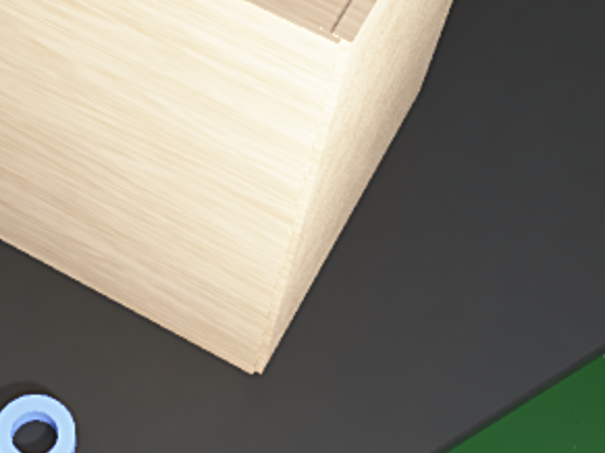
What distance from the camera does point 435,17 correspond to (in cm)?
101.4

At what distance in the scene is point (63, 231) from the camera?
1.017 meters

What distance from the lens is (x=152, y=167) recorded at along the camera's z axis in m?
0.875

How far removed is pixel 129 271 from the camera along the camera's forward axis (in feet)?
3.338

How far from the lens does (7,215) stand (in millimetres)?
1041
